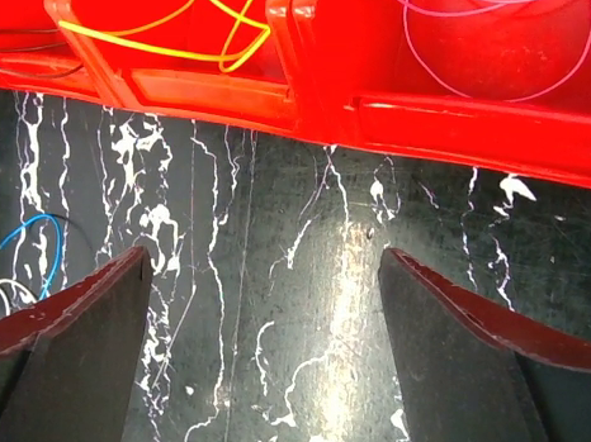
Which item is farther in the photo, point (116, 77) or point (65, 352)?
point (116, 77)

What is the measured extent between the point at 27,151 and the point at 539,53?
0.333 meters

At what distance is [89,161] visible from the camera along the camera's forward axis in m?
0.320

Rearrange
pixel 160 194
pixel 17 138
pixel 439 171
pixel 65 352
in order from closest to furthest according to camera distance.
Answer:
1. pixel 65 352
2. pixel 439 171
3. pixel 160 194
4. pixel 17 138

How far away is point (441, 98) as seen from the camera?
6.67 inches

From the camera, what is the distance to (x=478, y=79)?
198mm

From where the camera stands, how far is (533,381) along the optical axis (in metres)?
0.066

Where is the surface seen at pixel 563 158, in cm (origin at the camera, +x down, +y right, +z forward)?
(-2.0, 8.5, 16.1)

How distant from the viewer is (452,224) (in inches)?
8.36

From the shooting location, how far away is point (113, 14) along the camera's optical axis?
0.222 metres

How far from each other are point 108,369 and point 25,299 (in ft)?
0.995

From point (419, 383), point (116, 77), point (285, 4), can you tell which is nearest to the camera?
point (419, 383)

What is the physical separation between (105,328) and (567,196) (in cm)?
17.0

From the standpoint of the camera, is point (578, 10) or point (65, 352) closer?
point (65, 352)

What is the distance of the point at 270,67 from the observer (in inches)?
9.32

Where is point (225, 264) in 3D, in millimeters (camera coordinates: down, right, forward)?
(23, -39, 271)

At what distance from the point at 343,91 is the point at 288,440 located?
0.180 metres

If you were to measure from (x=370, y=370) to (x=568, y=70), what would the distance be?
0.150 meters

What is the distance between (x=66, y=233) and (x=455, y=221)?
0.258 meters

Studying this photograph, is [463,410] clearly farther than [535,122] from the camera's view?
No

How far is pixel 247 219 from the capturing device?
262mm

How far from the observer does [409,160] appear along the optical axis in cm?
21.9

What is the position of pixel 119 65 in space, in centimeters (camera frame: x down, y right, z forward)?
(-7.5, -8.5, 23.1)
